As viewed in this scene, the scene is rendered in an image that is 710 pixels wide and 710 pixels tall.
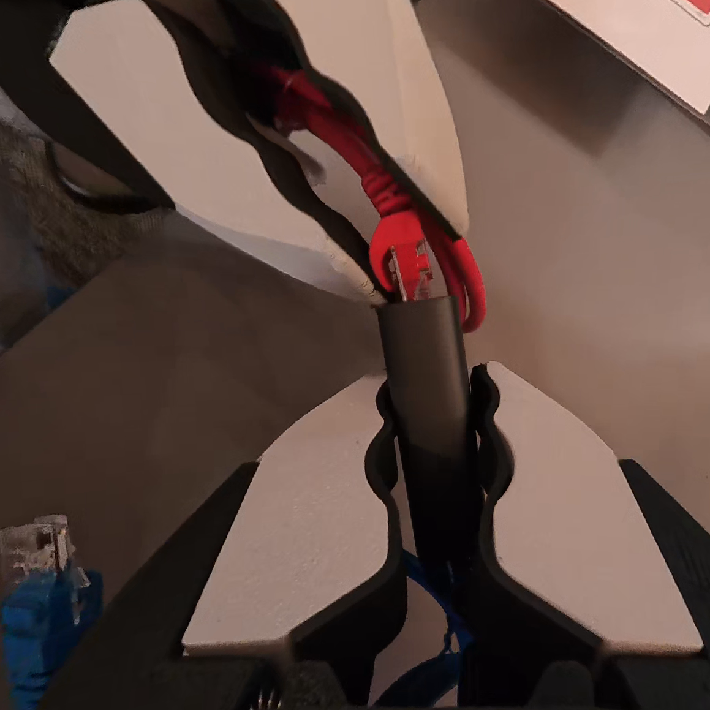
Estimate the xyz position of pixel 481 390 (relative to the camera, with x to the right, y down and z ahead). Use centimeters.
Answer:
(3.2, 1.0, 11.8)

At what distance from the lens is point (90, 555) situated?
23.7cm

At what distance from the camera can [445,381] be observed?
0.336 ft

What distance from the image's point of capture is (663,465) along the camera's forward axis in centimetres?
25.3

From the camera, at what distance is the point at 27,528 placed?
139 mm

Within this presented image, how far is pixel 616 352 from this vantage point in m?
0.27

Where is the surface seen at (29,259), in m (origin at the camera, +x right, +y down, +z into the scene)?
(-0.160, -0.044, 0.295)

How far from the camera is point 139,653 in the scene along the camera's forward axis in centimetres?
6.4

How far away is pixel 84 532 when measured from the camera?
24.0cm

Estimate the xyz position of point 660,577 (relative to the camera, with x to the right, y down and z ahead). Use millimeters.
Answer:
(44, 33, 61)

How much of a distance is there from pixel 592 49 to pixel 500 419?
349mm

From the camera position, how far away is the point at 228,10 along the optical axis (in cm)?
14.0

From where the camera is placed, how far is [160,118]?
0.409 ft
